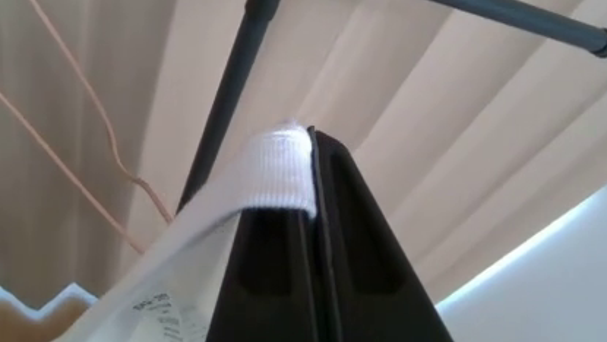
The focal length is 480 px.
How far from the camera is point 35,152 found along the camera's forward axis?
30.43 inches

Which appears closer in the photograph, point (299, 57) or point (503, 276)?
point (299, 57)

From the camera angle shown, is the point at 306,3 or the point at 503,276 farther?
the point at 503,276

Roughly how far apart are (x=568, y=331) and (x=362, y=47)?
2.953 ft

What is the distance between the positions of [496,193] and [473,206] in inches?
2.47

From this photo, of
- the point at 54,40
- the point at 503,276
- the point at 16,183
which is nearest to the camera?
the point at 54,40

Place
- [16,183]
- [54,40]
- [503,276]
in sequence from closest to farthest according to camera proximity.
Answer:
[54,40]
[16,183]
[503,276]

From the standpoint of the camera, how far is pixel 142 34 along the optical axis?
2.099ft

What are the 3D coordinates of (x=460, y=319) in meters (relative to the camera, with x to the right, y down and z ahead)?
(0.470, 0.449, 1.483)

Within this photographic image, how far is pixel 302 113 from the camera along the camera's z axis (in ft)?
2.625

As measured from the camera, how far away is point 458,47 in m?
0.743

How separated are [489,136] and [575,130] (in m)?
0.172

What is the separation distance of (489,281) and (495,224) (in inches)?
10.11

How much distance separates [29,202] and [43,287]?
1.211 feet

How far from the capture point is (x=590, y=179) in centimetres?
110.5

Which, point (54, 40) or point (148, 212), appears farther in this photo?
point (148, 212)

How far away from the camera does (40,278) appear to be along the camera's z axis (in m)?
1.081

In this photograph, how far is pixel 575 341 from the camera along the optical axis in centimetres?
115.3

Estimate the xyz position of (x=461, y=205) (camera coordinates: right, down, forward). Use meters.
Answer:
(0.362, 0.079, 1.133)

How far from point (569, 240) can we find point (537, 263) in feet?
0.358

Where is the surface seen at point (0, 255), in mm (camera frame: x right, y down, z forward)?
(-678, 189, 1013)

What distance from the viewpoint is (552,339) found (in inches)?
47.50

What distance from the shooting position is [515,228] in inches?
49.29
